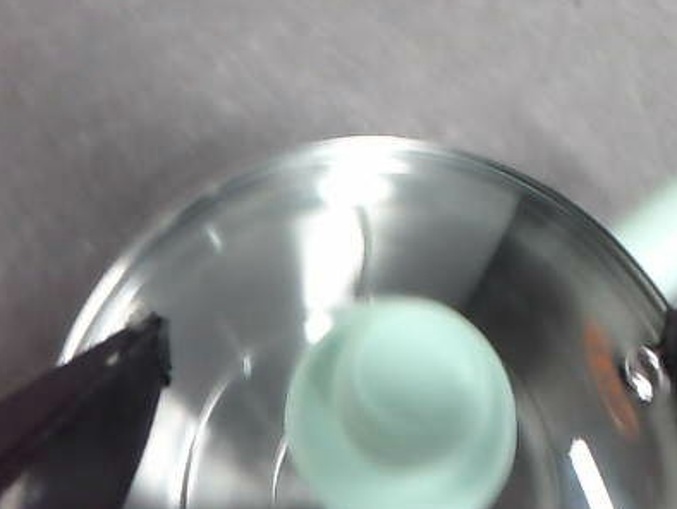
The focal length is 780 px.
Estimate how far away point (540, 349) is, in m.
0.209
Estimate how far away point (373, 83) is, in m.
0.420
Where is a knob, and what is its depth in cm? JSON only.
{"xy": [401, 423], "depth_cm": 14.6}
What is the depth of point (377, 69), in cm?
42.6
